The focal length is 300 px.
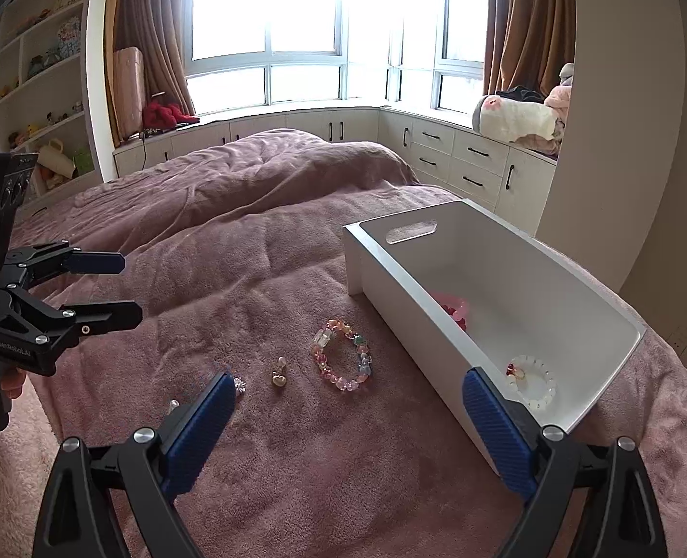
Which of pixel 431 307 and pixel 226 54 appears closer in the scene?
pixel 431 307

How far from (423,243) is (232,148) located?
902mm

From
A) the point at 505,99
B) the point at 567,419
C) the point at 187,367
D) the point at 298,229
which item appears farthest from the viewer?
the point at 505,99

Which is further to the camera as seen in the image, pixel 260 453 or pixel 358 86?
pixel 358 86

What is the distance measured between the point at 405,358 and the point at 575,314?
0.19 m

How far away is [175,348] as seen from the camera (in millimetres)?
298

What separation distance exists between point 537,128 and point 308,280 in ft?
4.20

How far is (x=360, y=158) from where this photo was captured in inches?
25.74

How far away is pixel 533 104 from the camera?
0.98m

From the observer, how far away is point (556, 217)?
2.656ft

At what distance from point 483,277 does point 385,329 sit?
0.16 metres

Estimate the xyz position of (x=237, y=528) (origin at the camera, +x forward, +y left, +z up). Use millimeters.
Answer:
(160, 85, -196)

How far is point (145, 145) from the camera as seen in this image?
50.50 inches

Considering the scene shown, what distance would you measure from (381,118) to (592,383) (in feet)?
6.99

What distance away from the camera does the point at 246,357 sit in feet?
1.00

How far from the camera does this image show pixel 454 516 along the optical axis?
0.16 m

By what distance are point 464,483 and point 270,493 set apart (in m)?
0.16

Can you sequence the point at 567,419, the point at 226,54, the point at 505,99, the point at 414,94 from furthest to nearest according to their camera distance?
the point at 414,94 > the point at 226,54 > the point at 505,99 > the point at 567,419

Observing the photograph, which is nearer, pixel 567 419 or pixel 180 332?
pixel 567 419

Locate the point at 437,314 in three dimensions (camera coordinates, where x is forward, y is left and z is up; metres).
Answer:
(0.211, -0.070, -0.026)

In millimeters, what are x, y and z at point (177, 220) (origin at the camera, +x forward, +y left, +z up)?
(482, 310, 111)

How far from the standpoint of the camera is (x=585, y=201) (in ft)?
2.25

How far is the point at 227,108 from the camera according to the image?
6.325ft
